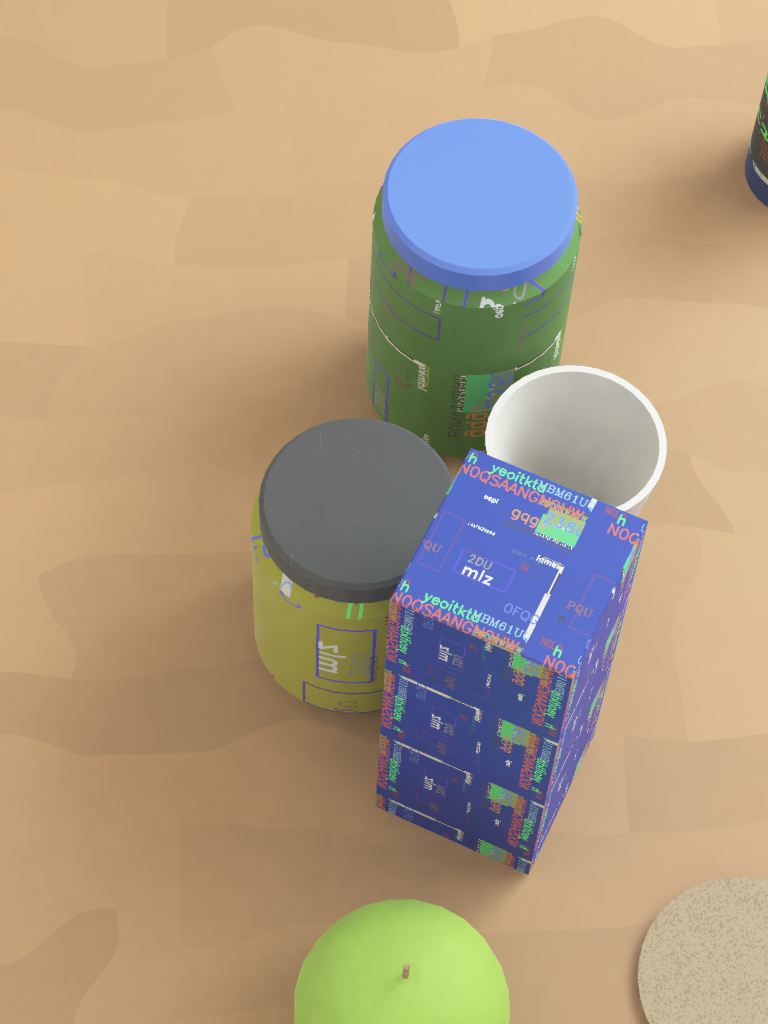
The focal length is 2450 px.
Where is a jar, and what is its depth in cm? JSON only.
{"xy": [467, 276], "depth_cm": 99.4}
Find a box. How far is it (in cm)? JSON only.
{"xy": [501, 657], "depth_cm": 86.6}
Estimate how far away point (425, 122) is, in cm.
121.3
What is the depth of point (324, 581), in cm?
95.6
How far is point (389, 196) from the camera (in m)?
1.009
